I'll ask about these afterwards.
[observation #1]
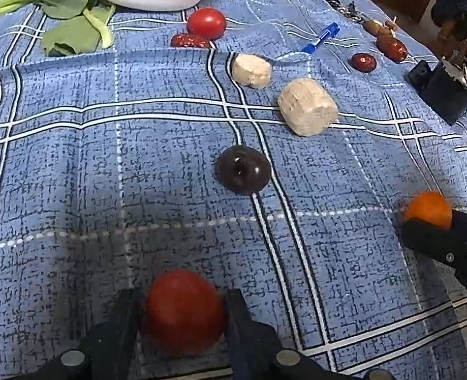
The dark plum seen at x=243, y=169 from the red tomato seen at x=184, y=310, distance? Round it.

8 cm.

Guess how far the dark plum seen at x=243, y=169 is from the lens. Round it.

15 cm.

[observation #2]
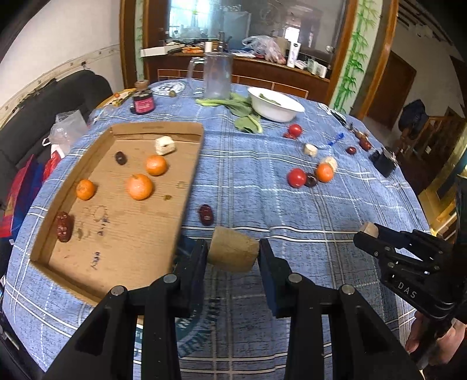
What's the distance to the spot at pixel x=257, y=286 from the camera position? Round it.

17 cm.

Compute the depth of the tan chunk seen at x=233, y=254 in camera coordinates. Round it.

11 cm.

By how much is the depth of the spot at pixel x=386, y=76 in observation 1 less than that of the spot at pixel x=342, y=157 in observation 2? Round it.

5 cm.

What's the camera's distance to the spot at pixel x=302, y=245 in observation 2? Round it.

21 cm.

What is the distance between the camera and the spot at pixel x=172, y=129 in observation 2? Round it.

30 cm.

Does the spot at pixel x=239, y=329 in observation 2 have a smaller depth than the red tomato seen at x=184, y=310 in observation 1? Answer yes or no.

No.

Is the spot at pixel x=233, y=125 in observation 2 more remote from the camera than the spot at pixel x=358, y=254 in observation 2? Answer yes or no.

Yes.

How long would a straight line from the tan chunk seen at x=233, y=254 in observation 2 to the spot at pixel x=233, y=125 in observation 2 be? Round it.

33 cm.

